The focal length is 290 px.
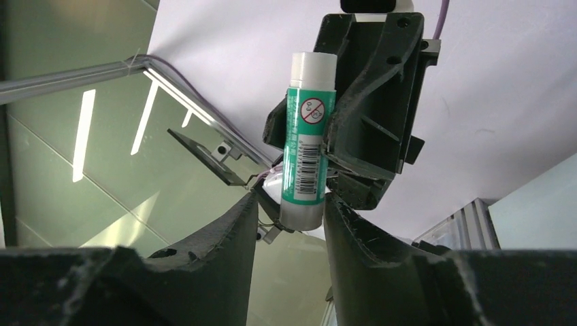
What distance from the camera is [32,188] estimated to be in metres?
1.823

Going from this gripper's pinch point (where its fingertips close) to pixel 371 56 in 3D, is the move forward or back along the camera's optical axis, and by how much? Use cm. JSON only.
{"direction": "forward", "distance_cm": 2.7}

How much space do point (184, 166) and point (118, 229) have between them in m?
0.750

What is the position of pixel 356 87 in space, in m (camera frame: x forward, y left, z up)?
(0.139, -0.031, 0.037)

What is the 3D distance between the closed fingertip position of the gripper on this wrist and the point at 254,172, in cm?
73.2

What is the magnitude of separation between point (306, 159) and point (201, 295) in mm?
70

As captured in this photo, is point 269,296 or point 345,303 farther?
point 269,296

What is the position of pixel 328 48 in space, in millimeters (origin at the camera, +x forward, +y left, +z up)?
(182, -23, 72)

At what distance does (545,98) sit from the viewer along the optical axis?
1.787ft

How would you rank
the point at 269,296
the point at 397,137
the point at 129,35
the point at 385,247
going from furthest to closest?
the point at 269,296 > the point at 129,35 > the point at 397,137 > the point at 385,247

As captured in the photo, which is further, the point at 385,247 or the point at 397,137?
the point at 397,137

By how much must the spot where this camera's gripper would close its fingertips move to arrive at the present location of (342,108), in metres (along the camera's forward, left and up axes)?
(-0.029, -0.022, 0.040)

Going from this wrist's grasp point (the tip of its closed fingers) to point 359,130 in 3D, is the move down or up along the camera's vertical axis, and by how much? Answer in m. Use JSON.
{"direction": "up", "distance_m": 0.035}

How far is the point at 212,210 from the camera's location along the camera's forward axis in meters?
1.273

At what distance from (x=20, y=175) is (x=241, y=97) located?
74.05 inches

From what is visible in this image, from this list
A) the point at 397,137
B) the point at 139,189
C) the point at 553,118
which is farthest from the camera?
the point at 139,189

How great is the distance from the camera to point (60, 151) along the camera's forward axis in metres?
1.528

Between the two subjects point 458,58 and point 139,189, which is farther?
point 139,189

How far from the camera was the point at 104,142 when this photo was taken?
1.356 meters

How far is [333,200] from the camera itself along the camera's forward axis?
127 millimetres

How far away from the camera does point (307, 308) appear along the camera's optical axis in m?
1.592

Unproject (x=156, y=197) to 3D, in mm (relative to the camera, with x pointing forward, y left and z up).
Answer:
(1382, 639, -160)

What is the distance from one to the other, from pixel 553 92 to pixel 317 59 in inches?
25.41

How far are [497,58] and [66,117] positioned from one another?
1694 mm

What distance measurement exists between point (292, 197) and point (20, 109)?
1993 mm

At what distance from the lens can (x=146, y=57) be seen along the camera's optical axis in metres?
0.782

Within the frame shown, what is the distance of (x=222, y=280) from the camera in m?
0.068
